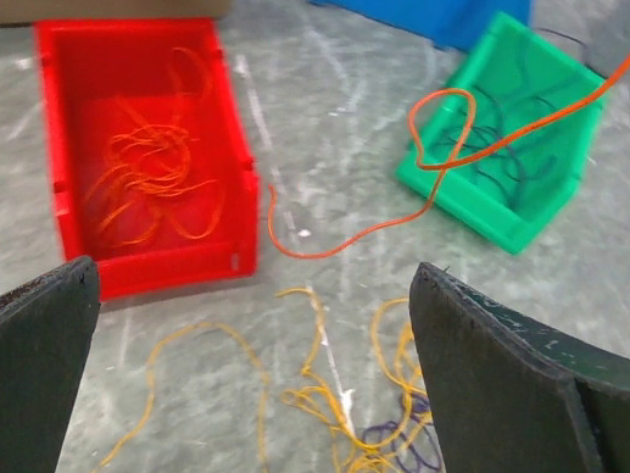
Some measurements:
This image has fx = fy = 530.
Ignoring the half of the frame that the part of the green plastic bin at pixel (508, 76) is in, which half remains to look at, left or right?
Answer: left
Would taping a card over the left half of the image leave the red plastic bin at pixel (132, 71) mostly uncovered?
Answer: no
